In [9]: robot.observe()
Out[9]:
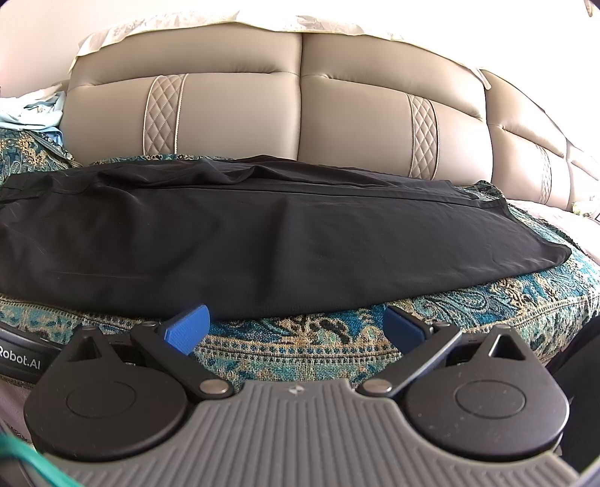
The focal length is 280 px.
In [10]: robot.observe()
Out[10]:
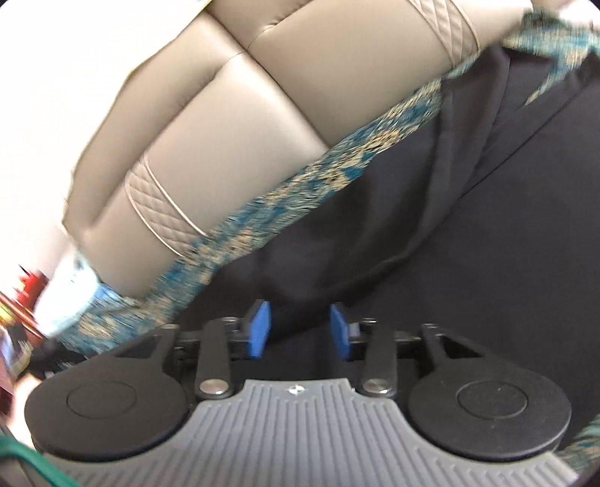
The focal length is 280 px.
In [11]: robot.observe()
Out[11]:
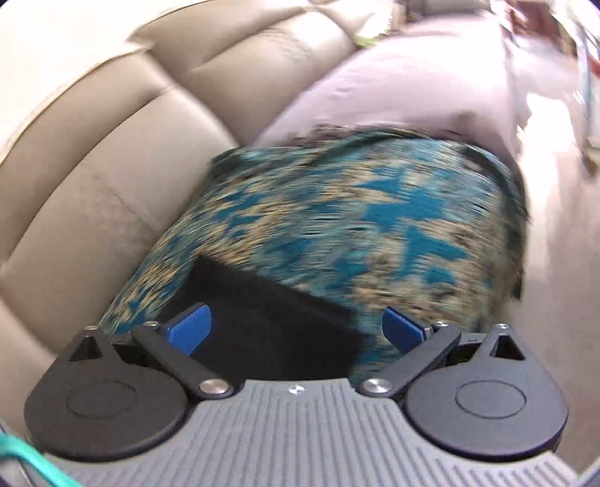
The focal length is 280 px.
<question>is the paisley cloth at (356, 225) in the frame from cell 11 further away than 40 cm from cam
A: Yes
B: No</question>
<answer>B</answer>
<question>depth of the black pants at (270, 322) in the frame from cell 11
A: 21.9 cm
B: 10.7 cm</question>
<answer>A</answer>
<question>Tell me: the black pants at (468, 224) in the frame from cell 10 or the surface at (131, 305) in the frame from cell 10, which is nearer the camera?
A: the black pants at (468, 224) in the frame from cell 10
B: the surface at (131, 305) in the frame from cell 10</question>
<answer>A</answer>
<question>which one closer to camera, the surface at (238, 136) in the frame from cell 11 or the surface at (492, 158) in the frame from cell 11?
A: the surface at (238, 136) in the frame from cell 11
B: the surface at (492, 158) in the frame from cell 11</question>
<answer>B</answer>
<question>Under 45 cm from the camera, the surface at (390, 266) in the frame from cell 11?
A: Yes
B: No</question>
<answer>A</answer>
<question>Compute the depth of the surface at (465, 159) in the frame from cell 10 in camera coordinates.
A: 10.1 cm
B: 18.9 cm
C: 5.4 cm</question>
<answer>B</answer>
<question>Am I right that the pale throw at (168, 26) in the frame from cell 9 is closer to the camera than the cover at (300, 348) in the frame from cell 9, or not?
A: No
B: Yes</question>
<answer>A</answer>
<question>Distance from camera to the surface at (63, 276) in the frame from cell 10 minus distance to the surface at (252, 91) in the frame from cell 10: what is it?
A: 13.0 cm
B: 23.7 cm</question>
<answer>B</answer>
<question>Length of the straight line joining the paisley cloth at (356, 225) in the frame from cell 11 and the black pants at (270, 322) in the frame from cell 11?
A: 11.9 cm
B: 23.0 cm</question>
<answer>A</answer>
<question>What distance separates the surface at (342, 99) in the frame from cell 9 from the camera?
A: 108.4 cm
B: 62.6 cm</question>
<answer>B</answer>
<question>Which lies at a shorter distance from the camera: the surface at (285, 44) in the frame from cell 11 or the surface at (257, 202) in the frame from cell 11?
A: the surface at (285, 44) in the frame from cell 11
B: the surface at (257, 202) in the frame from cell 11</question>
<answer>B</answer>
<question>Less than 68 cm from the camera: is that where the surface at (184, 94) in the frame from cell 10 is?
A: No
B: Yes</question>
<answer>B</answer>
